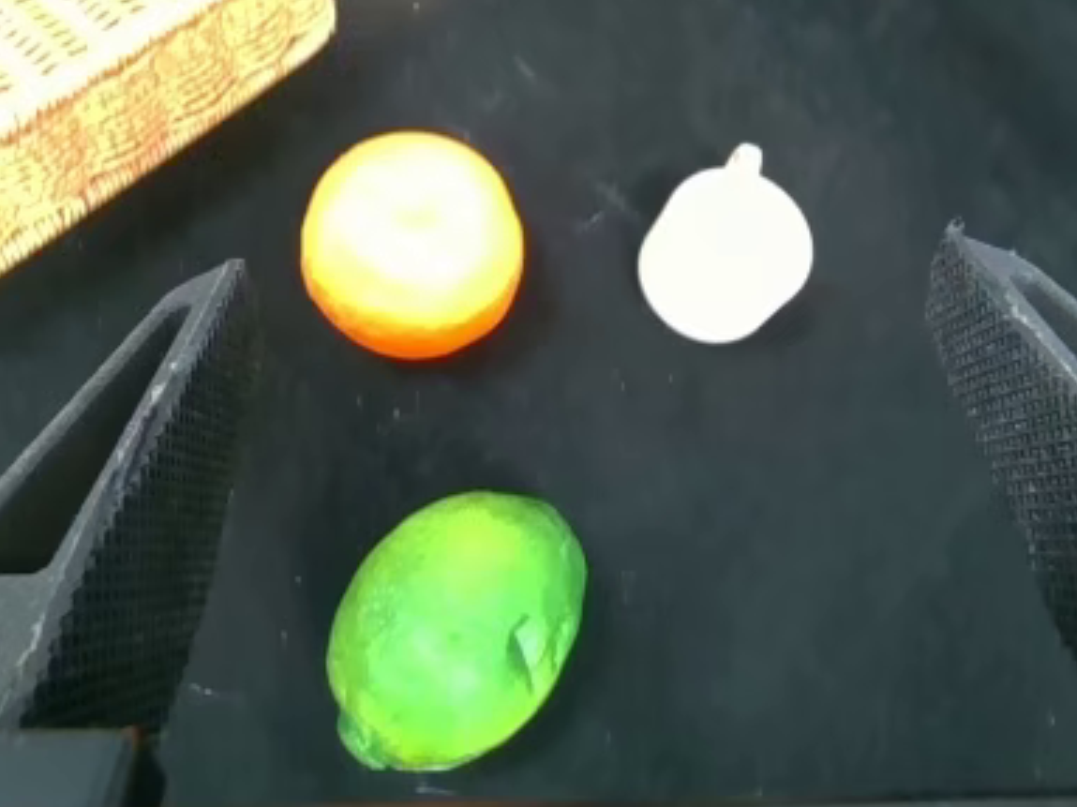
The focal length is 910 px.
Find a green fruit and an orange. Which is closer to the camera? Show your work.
Green fruit: pixel (459, 611), depth ~ 23.4 cm
Orange: pixel (409, 237), depth ~ 28.0 cm
Comparison: 23.4 < 28.0
Closer: green fruit
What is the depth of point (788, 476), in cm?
32.5
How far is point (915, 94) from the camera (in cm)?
41.8
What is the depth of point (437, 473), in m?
0.304
